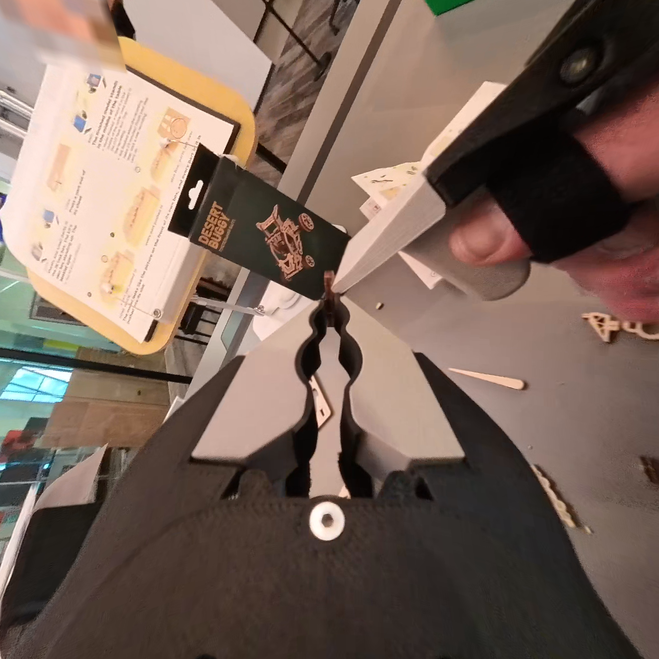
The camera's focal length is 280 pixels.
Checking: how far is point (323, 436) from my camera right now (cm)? 32.0
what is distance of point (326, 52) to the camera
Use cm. 252.3
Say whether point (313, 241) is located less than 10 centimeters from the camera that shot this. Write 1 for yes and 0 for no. 0
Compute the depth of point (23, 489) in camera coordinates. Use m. 3.903
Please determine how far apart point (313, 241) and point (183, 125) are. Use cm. 19.9
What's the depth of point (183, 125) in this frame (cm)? 32.0
